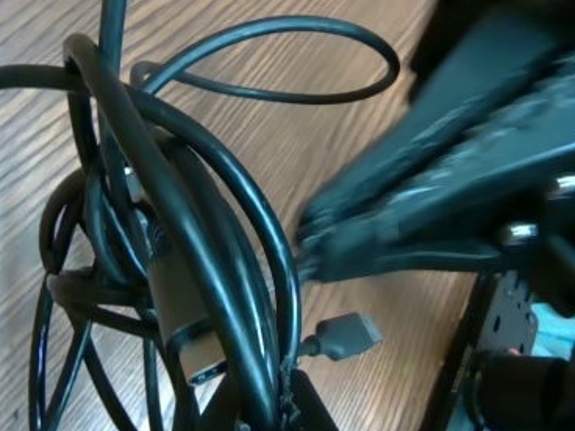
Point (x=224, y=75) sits 35 centimeters from the camera.
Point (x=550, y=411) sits 34 centimeters from the camera.
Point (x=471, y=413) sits 39 centimeters from the camera.
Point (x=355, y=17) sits 44 centimeters from the camera.
